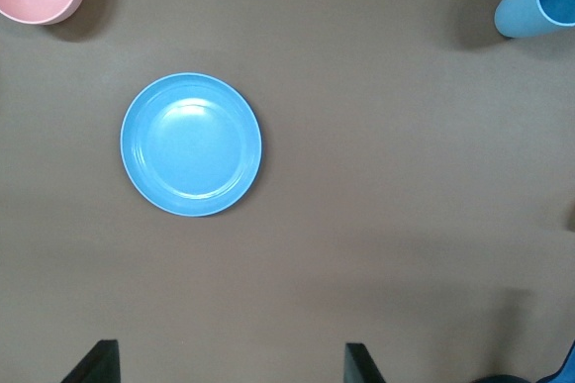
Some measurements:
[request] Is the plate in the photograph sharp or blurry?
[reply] Sharp
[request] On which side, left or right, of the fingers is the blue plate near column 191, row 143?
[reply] Confirmed: left.
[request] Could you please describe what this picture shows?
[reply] The picture shows an empty round blue plate on a plain greyish surface, with a pink item and a blue cup partly visible at the top corners and dark gripper fingers at the bottom edge.
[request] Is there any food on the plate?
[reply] No, it is empty.
